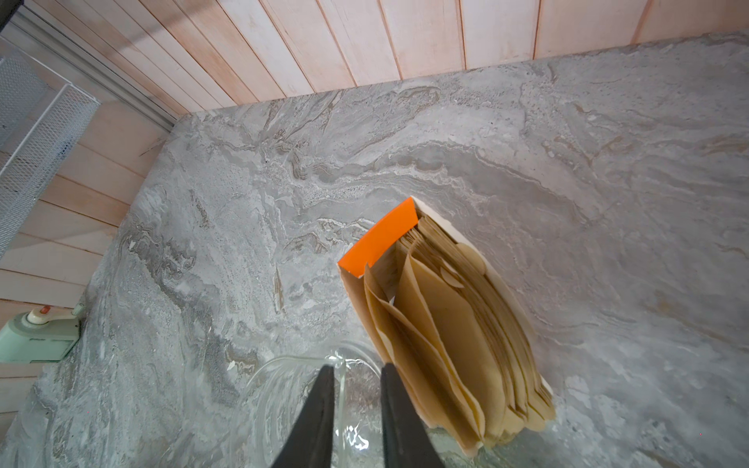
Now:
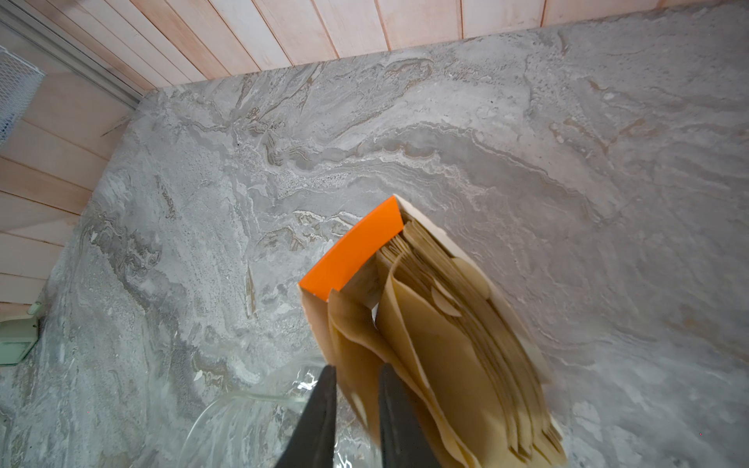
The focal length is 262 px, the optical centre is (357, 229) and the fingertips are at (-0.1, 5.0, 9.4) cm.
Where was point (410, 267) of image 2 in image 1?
[423, 252]
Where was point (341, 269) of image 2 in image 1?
[370, 253]
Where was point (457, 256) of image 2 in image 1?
[460, 242]
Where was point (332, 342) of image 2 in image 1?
[368, 309]
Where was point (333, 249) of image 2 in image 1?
[362, 239]
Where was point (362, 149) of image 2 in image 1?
[379, 164]
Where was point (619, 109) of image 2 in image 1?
[600, 128]
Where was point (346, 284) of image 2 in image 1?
[374, 265]
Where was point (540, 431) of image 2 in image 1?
[533, 389]
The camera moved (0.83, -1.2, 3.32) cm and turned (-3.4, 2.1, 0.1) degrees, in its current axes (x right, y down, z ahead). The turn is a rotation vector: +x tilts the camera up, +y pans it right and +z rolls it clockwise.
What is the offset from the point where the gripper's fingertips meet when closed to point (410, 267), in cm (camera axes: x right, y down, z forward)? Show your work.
Match in image 1: (423, 252)
Lens distortion: small
Without the rotation = (423, 252) rotated by (3.4, -2.1, -0.1) degrees = (413, 236)
Parallax in y = 236 - 267 = -31 px
Pixels from centre = 236 - 229 = 7 px
Depth = (focal length * move down - pixels from centre * move ahead) / parallax = (262 * (-1.2) - 7 * 3.32) / (-31) = (-314.4 - 23.24) / (-31) = -337.64 / (-31) = 10.9 cm
Right of the camera = (x - centre x) * depth / focal length = (410 - 357) * 10.9 / 262 = 2.2 cm
Down from the camera = (y - centre y) * depth / focal length = (267 - 229) * 10.9 / 262 = 1.6 cm
Offset = (right, down, depth) - fingertips = (2.2, 1.6, 10.9) - (-0.1, 5.0, 9.4) = (2.3, -3.4, 1.5) cm
Is that point where the fingertips would close? no
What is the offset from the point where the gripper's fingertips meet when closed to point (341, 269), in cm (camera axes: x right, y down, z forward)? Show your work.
Match in image 1: (370, 253)
Lens distortion: small
Without the rotation = (370, 253) rotated by (3.4, -2.1, -0.1) degrees = (360, 237)
Parallax in y = 237 - 269 = -32 px
Pixels from centre = 237 - 229 = 8 px
Depth = (focal length * move down - pixels from centre * move ahead) / parallax = (262 * (-1.2) - 8 * 3.32) / (-32) = (-314.4 - 26.56) / (-32) = -340.96 / (-32) = 10.7 cm
Right of the camera = (x - centre x) * depth / focal length = (341 - 357) * 10.7 / 262 = -0.7 cm
Down from the camera = (y - centre y) * depth / focal length = (269 - 229) * 10.7 / 262 = 1.6 cm
Offset = (right, down, depth) - fingertips = (-0.7, 1.6, 10.7) - (-0.1, 5.0, 9.4) = (-0.6, -3.4, 1.3) cm
Is that point where the fingertips would close? no
